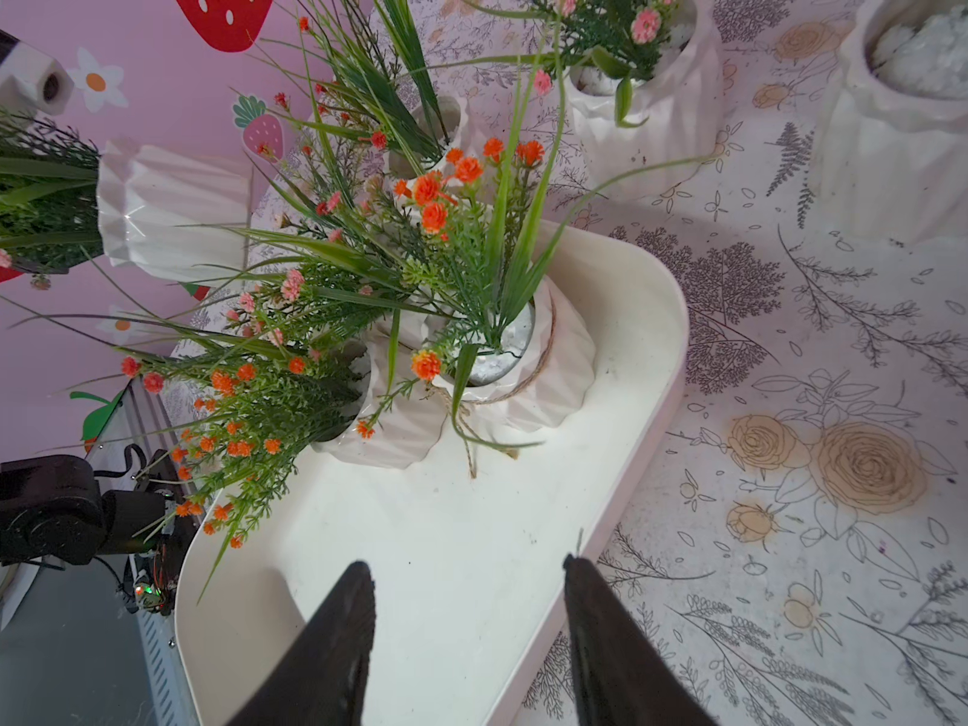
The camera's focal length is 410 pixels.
Going by the image alone, is the pot located at x=164, y=190 on the right or the left of the potted gypsophila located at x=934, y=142?
=> left
Advancing 3 inches: do the gripper fingertips pass the pot located at x=164, y=190?
=> No.
